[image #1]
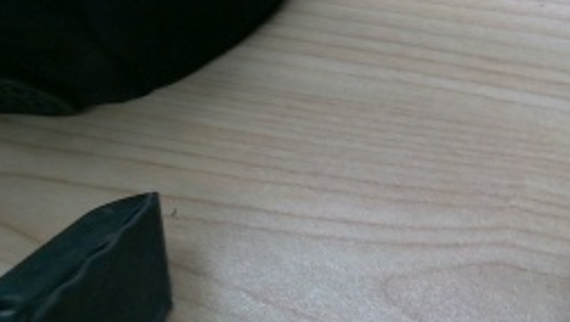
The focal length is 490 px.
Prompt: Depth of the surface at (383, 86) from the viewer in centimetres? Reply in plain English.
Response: The surface at (383, 86) sits about 12.3 cm away.

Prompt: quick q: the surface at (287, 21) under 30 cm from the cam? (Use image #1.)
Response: yes

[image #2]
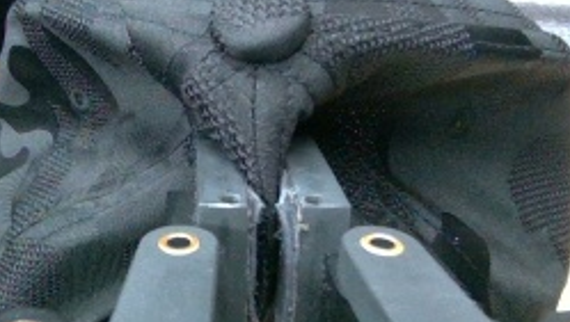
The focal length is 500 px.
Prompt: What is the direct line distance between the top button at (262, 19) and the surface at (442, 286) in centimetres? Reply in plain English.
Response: Somewhere around 5.3 cm.

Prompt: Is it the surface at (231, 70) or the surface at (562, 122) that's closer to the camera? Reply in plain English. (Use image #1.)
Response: Closer: the surface at (562, 122)

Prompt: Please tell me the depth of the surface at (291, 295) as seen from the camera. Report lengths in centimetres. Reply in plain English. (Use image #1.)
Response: 10.1 cm from the camera.

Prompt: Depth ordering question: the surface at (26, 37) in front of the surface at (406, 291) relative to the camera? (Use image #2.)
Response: no

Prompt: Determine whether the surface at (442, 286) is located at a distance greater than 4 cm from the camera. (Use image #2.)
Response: yes

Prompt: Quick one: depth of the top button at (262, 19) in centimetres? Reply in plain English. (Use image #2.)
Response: Roughly 9.0 cm.

